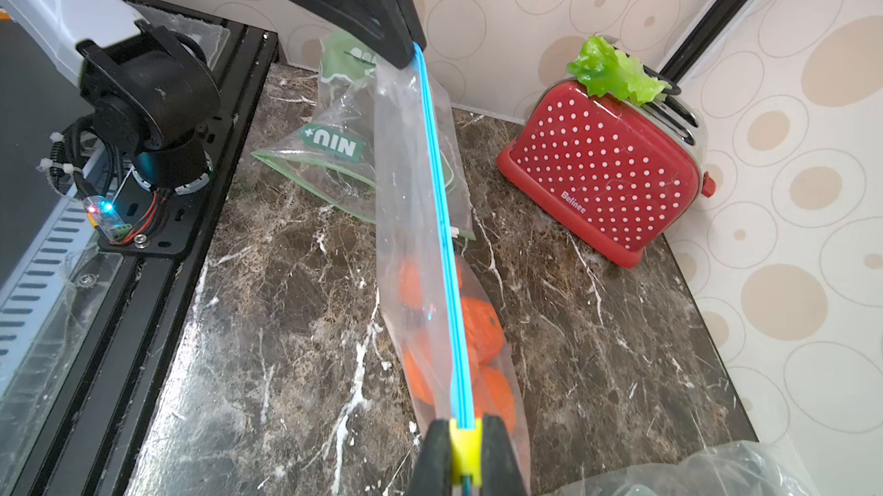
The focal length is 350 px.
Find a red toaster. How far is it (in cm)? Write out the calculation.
Pixel: (604, 159)
Edge pixels: (542, 95), (681, 213)
Size in the image = sqrt((681 - 542)^2 + (213 - 95)^2) = 182 px
Real size: about 24.0 cm
Distance from the camera = focal length * real size / size in the image = 350 * 24.0 / 182 = 46.2 cm
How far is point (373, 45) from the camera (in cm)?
17.5
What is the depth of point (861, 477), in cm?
42.8
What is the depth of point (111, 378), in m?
0.291
